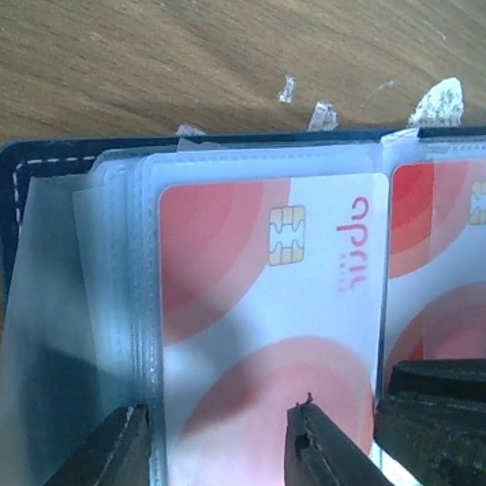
Question: Relative to where the hand is now, is the dark navy cover at 51,160 left or right? Tell me briefly.
Answer: Should be left.

Question: I'm the arm. In my wrist camera, how far is the dark navy cover at 51,160 above or below where I'm pointing (cm)? Tell me briefly.
Answer: A correction of 4.7 centimeters up.

